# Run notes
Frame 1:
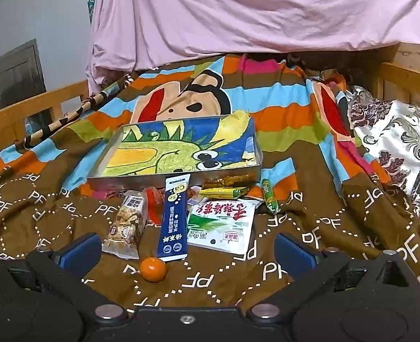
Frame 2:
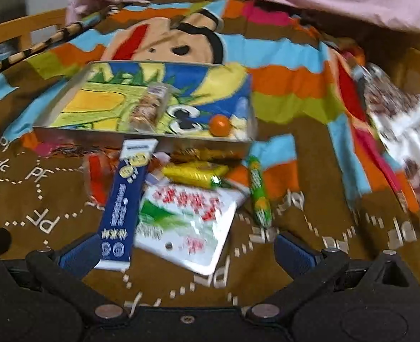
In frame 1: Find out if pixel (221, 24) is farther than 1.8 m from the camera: No
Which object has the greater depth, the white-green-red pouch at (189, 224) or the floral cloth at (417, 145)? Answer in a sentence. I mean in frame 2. Between the white-green-red pouch at (189, 224) and the floral cloth at (417, 145), the greater distance from the camera belongs to the floral cloth.
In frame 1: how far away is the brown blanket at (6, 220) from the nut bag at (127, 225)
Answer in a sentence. Taking depth into account, the nut bag at (127, 225) and the brown blanket at (6, 220) are 0.235 m apart.
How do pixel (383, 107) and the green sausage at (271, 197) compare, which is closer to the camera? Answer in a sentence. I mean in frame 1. Of pixel (383, 107) and the green sausage at (271, 197), the lower depth value goes to the green sausage at (271, 197).
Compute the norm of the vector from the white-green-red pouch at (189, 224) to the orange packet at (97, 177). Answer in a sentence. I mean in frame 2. The segment joining the white-green-red pouch at (189, 224) and the orange packet at (97, 177) has a length of 0.123 m.
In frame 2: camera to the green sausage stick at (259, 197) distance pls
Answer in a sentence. The scene depth at the green sausage stick at (259, 197) is 0.287 m.
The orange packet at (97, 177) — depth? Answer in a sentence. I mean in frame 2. Judging by eye, the orange packet at (97, 177) is 0.290 m from the camera.
